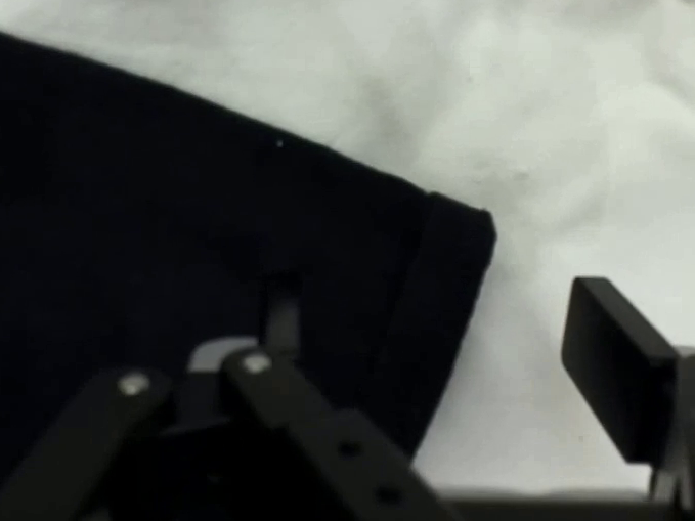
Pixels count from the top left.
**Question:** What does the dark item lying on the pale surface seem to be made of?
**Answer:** Woven or knitted fabric

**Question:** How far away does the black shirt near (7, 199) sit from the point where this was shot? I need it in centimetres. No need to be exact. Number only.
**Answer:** 17

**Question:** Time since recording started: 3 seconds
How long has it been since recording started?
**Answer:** It has been 3 seconds since recording started.

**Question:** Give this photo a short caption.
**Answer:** Dark cloth beneath a robot gripper

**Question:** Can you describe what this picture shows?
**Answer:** A piece of dark fabric with a hemmed edge lies on a pale, wrinkled surface, with black gripper parts in the foreground.

